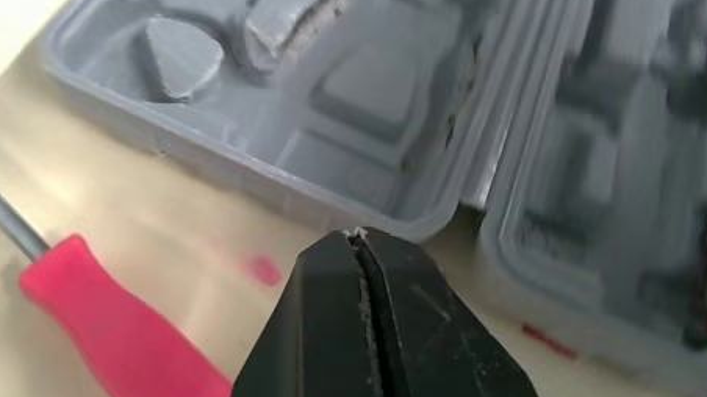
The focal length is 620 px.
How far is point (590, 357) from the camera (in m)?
0.15
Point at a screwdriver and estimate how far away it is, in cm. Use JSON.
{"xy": [168, 388], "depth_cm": 13.6}
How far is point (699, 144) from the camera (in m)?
0.20
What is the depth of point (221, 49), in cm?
19.2
